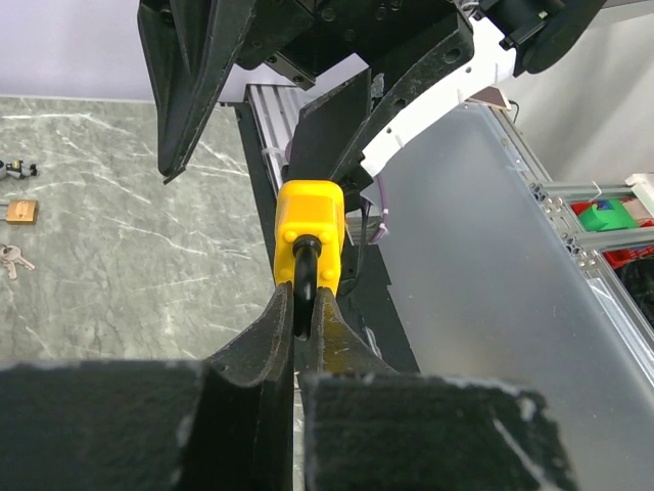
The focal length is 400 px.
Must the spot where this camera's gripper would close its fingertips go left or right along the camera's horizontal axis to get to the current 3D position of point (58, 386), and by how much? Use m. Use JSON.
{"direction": "left", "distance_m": 0.017}

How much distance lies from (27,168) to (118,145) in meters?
0.111

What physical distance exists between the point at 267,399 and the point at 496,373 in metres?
0.553

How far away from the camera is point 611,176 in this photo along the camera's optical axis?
57.88 inches

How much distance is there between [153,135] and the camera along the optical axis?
22.81 inches

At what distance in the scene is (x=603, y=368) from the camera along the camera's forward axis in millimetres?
591

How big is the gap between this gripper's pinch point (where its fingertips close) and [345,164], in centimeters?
7.7

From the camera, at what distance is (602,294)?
679 mm

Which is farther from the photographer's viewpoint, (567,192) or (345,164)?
(567,192)

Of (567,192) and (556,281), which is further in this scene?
(567,192)

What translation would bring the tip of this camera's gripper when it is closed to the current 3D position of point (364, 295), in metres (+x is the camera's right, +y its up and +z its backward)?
(0.057, -0.045, -0.386)

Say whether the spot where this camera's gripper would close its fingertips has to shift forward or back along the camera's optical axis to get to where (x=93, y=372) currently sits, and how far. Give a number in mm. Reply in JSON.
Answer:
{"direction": "back", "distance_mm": 115}

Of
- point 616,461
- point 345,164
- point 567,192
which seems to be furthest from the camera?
point 567,192

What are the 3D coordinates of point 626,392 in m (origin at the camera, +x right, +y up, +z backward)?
(0.443, -0.212, -0.581)

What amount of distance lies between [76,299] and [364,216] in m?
0.379

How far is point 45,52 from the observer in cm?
55.1

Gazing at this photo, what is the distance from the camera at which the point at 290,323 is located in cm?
10.5

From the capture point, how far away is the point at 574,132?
4.090 feet

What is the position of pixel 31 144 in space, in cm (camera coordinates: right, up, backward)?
(-38.2, 13.4, -51.3)

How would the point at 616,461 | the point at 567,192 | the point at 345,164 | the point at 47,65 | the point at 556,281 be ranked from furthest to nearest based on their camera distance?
the point at 567,192
the point at 556,281
the point at 47,65
the point at 616,461
the point at 345,164

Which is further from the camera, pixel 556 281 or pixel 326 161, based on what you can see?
pixel 556 281

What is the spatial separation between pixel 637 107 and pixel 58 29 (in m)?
1.475

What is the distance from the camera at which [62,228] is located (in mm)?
467

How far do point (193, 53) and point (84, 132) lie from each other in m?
0.490

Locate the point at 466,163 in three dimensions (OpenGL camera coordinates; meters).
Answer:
(0.268, 0.161, -0.758)

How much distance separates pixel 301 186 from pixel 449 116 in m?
0.755

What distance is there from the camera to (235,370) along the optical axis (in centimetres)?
7.3
